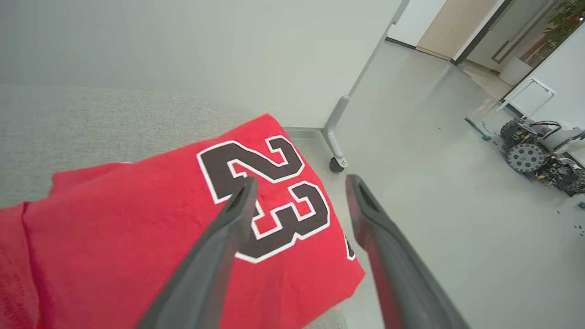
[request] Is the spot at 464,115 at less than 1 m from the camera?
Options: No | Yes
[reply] No
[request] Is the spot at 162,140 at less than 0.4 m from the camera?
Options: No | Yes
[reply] Yes
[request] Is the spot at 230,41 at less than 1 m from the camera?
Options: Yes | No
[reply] Yes
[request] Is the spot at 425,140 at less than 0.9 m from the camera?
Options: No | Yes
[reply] No
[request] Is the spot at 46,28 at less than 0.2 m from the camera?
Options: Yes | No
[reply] No
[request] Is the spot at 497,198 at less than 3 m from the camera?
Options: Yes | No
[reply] Yes
